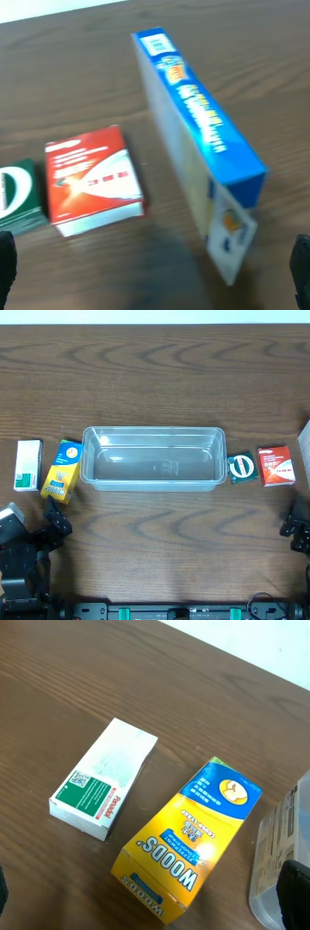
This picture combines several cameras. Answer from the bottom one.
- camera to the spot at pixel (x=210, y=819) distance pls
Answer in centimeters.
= 23.0
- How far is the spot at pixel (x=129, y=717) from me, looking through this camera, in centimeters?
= 34.8
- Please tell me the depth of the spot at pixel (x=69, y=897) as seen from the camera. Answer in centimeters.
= 20.1
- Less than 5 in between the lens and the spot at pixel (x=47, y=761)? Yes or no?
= No.
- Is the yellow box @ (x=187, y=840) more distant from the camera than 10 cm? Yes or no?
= Yes.
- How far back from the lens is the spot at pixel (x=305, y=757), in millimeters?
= 406
